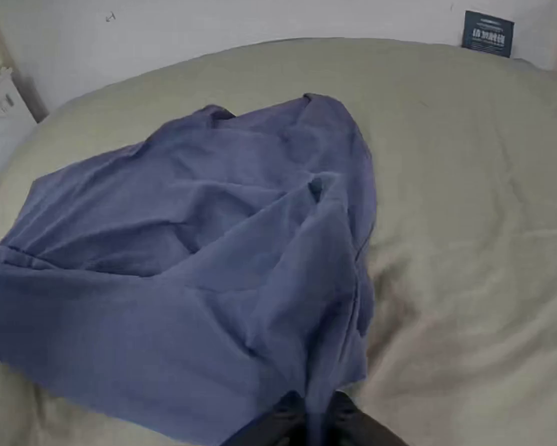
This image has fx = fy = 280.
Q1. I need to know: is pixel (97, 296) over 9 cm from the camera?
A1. yes

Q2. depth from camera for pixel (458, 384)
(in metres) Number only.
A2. 0.144

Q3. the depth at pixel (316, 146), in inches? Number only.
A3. 10.8

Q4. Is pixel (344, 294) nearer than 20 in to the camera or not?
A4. yes

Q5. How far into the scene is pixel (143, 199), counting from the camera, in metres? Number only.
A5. 0.285

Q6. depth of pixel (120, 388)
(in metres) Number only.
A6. 0.173

